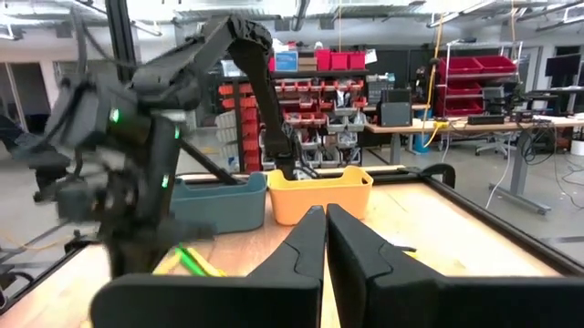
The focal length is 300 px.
Any idea how far the surface at x=317, y=111 is from the surface at x=228, y=84? (Unit: feet) Tell me briefly.
=> Approximately 3.4 ft.
I need the actual distance from the surface at x=318, y=119 to the surface at x=110, y=186, not the on-screen one. (Unit: feet) Tell me briefly.
=> Roughly 7.2 ft in a straight line.
Is it the surface at x=321, y=252 or the surface at x=91, y=263 that's farther from the camera? Tell me briefly.
=> The surface at x=91, y=263 is the more distant one.
What is the distance between the camera and the surface at x=228, y=84? (Unit: feet) Tell me briefly.
=> Depth: 9.5 ft.
Tell me: the surface at x=57, y=63 or the surface at x=318, y=119, which is nearer the camera? Tell me briefly.
=> Closer: the surface at x=318, y=119
Quick one: depth of the surface at x=110, y=186? (Unit: feet) Tell me briefly.
=> Roughly 0.9 ft from the viewpoint.
Roughly how far is the surface at x=91, y=263 from the surface at x=321, y=252 in the actual scene? (Unit: feet) Tell me briefly.
=> 1.7 ft
